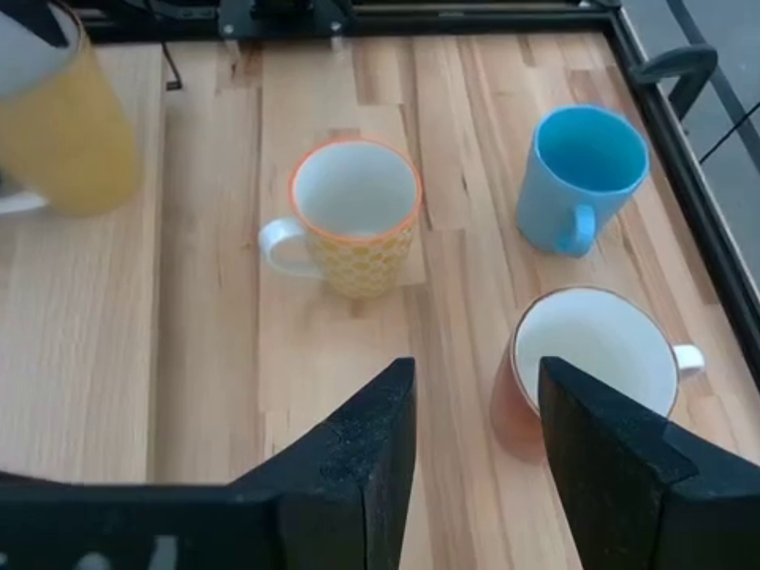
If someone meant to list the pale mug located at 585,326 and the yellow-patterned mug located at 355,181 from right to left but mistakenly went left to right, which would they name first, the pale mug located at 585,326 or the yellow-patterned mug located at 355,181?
the yellow-patterned mug
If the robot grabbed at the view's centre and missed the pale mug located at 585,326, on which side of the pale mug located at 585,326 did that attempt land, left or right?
left
